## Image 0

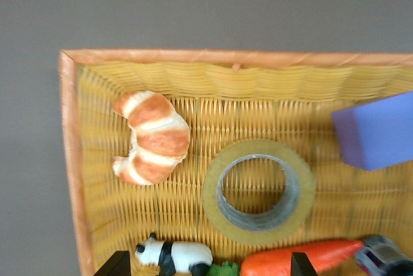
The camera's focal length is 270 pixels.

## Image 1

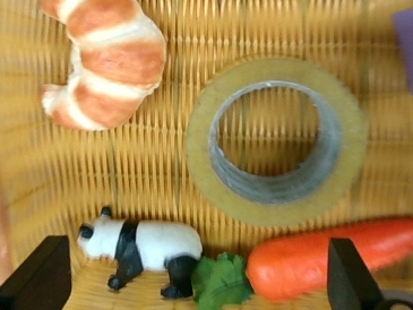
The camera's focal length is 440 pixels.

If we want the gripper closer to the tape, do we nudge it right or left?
right
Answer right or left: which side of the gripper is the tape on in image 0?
right
